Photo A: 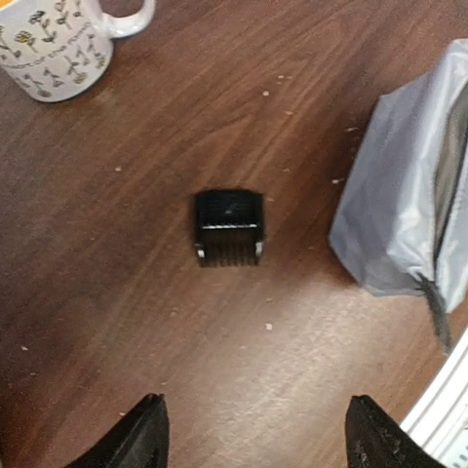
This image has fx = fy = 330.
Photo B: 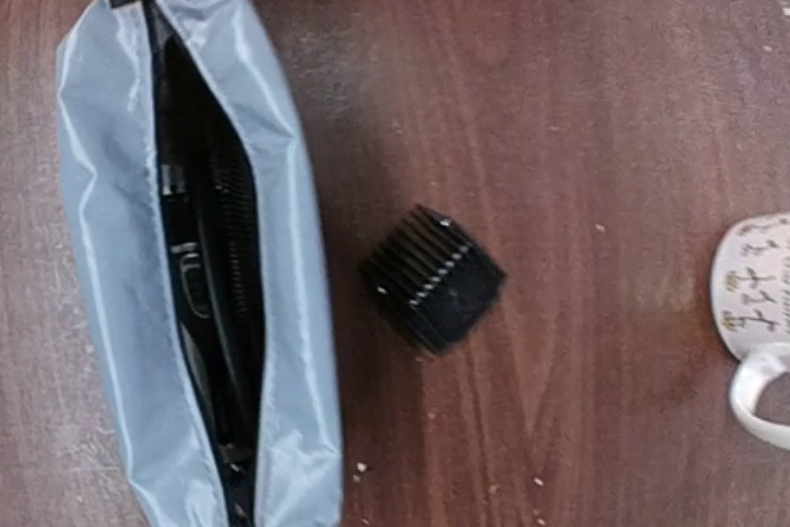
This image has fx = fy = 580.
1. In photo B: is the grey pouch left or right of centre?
Left
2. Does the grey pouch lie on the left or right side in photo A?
Right
